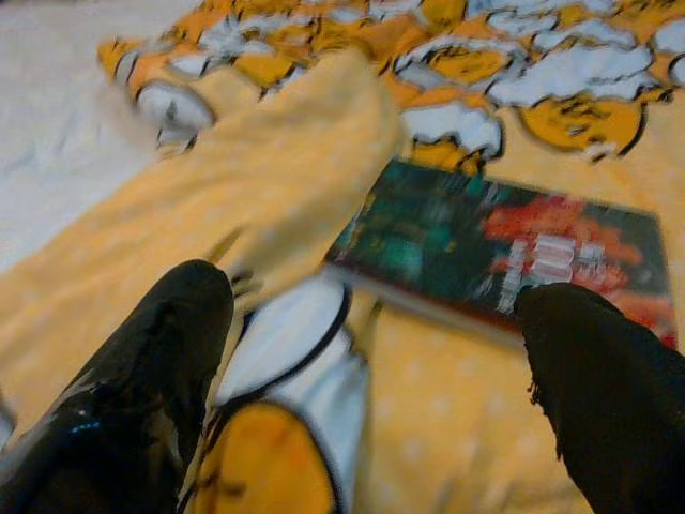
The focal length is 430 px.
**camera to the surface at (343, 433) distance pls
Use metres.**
0.207

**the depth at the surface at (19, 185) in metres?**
0.426

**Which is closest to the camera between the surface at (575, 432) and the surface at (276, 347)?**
surface at (575, 432)

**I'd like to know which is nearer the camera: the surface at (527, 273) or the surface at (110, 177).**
surface at (527, 273)

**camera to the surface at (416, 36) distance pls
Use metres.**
0.616

